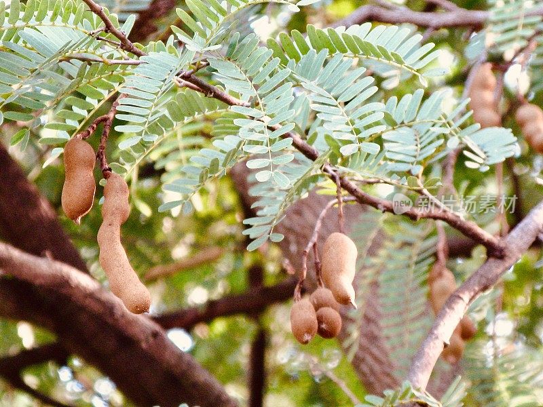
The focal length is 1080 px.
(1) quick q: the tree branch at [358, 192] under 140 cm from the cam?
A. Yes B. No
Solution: A
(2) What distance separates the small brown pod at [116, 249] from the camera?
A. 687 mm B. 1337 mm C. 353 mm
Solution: A
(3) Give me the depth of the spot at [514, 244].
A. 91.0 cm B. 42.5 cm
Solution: A
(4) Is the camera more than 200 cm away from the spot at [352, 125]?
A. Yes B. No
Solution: B
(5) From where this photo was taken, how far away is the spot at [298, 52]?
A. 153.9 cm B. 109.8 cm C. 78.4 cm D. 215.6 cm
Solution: C
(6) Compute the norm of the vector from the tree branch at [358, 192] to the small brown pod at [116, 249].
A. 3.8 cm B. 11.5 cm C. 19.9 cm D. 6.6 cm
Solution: C
